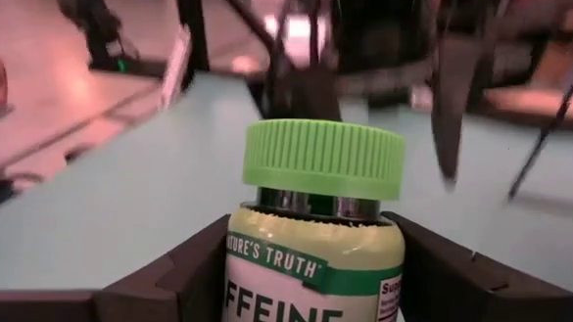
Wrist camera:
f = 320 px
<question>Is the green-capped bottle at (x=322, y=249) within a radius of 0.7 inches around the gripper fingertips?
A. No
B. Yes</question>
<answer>A</answer>
